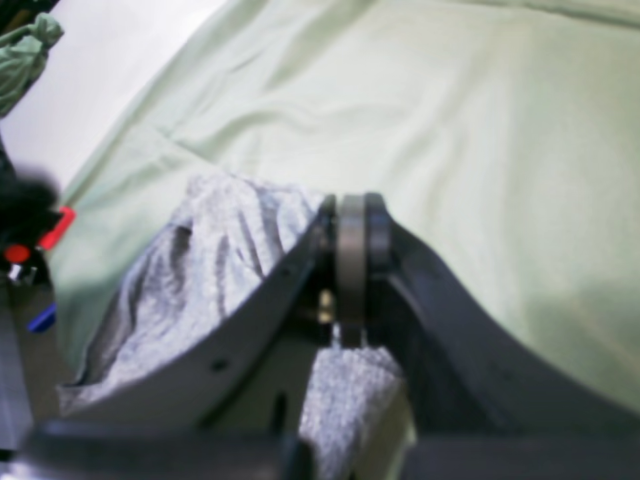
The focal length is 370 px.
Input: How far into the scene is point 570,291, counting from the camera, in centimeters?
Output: approx. 17.6 cm
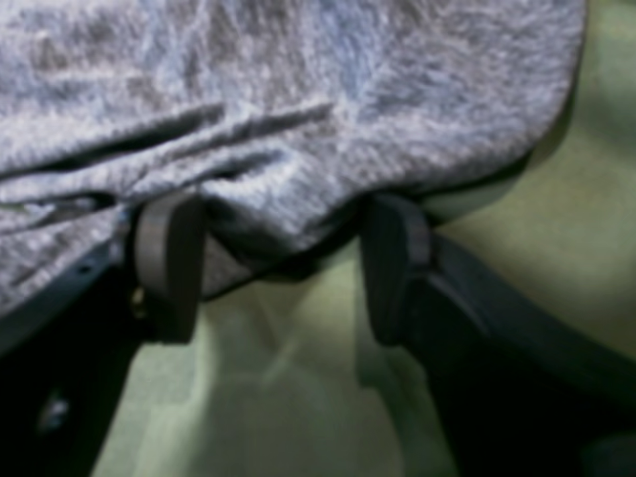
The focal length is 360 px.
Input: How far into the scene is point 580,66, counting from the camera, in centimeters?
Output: approx. 13.1 cm
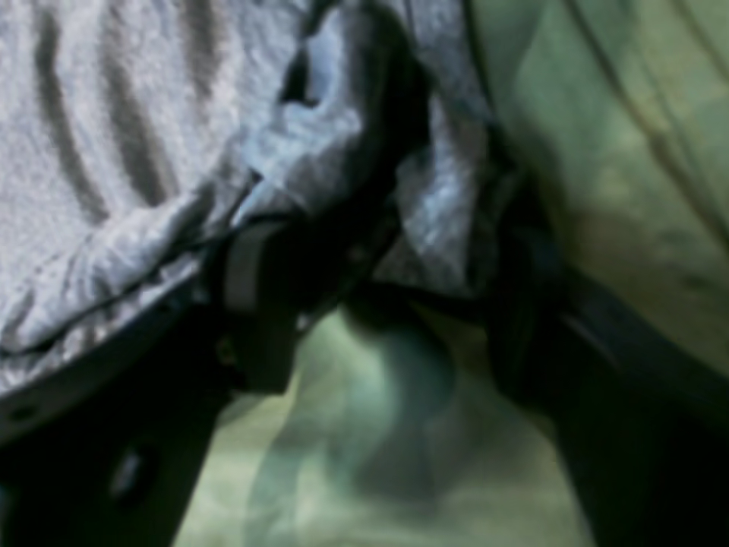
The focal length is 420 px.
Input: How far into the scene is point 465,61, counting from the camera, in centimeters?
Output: approx. 12.5 cm
